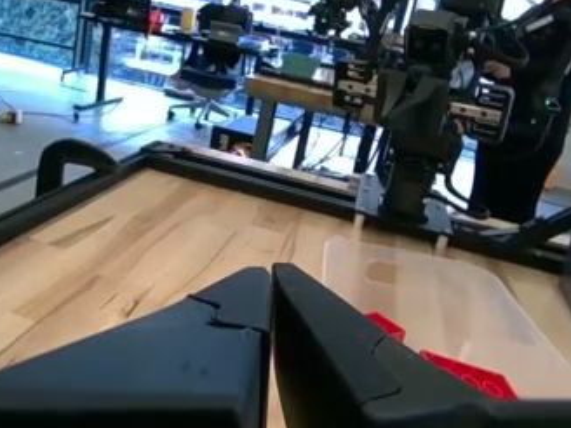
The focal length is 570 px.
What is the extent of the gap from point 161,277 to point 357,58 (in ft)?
1.070

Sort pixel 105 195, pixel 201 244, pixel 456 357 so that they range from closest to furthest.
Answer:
pixel 456 357 < pixel 201 244 < pixel 105 195

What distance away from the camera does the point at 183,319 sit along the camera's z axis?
7.7 centimetres

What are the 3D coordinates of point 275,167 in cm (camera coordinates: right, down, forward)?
(-1.8, -7.5, 91.5)

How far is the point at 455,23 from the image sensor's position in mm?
583

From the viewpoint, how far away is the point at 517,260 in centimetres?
75.9

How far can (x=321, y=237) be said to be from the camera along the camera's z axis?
701mm

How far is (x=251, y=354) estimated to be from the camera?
69 mm

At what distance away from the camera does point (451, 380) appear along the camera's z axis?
67 mm

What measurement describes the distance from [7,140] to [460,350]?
135.37 inches

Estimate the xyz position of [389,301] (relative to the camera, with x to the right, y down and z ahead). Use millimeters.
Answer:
(100, 86, 576)

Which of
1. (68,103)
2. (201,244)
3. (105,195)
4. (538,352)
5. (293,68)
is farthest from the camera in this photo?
(68,103)

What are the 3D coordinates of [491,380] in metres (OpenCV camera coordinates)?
(0.130, 0.106, 0.382)

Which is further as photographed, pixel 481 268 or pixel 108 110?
pixel 108 110

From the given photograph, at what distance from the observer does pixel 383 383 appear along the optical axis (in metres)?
0.064

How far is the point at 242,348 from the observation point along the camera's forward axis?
70 mm

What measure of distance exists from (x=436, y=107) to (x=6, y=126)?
3655mm

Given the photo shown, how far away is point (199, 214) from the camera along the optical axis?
2.233ft

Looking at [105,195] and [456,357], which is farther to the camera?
[105,195]

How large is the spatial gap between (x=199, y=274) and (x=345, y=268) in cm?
17.0

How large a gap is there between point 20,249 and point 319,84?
5.814 feet

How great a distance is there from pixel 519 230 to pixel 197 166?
0.438 meters

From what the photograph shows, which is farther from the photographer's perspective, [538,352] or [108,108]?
[108,108]
